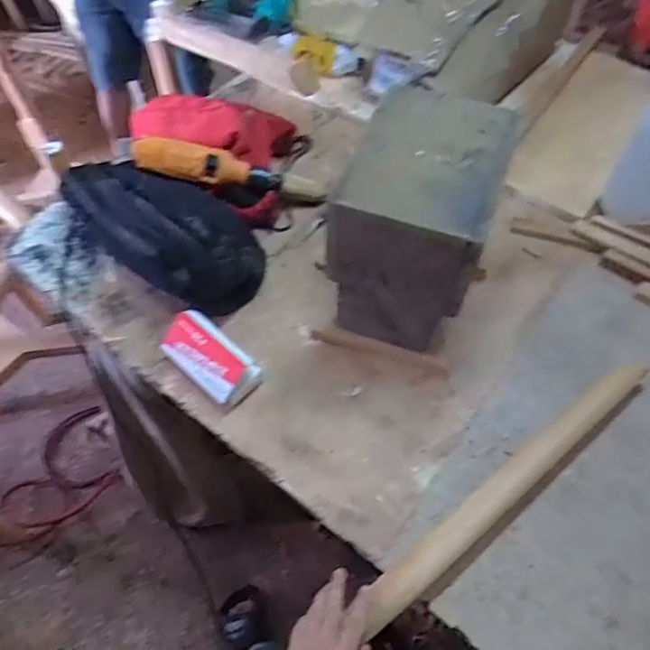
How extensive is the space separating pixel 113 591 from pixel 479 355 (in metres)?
1.09

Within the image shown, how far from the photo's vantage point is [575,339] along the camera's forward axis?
2.661 feet

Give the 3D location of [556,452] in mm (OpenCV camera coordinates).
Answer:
(292, 161, 674)

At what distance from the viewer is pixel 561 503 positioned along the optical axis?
2.143 ft

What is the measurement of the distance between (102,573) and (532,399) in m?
1.12

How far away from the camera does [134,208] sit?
2.417 feet

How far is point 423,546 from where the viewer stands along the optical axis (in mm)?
644

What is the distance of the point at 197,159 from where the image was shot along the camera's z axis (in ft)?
2.77

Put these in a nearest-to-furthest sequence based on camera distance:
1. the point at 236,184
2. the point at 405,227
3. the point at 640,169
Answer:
the point at 405,227 → the point at 236,184 → the point at 640,169

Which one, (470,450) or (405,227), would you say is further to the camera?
(470,450)

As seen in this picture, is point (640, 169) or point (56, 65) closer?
point (640, 169)

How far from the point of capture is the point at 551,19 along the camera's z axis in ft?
3.39

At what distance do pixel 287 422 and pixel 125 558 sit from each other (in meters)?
0.89

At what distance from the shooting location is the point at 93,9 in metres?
1.54

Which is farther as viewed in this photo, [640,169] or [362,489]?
[640,169]

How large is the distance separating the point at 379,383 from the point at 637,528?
35.7cm

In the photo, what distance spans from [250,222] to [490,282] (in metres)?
0.39

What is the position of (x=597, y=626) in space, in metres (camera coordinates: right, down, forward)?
(0.303, 0.335, 0.595)

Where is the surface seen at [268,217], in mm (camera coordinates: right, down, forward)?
(-93, -177, 877)

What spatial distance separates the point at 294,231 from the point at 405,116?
11.97 inches

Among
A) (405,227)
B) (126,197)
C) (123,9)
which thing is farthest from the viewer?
(123,9)

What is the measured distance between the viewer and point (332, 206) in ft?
1.93

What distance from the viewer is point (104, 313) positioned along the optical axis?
82.0cm
